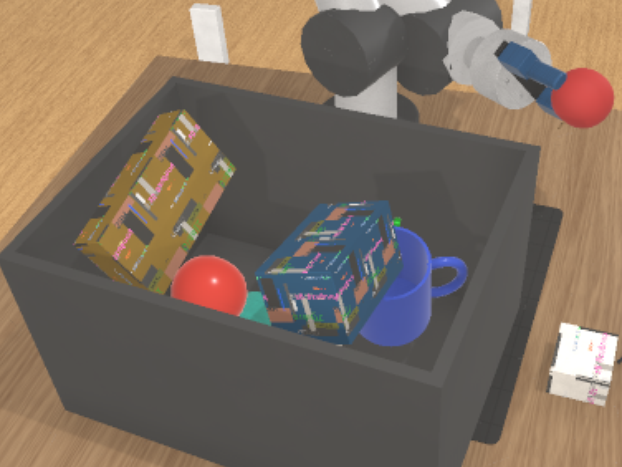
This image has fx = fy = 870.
| the box at pixel [157, 204] compared to pixel [35, 373], nearer | The box at pixel [157, 204] |
| pixel [222, 426] compared to pixel [277, 163], nearer | Pixel [222, 426] |
| pixel [295, 318] compared to pixel [344, 171], nearer | Pixel [295, 318] |
| depth of pixel [492, 434] | 0.83 metres |
| pixel [181, 411] depth from viewpoint | 0.79 metres |
| estimated 3D distance, the box at pixel [157, 204] to pixel [277, 163] | 0.18 metres |
| estimated 3D distance, pixel [344, 171] to pixel [492, 434] | 0.31 metres |
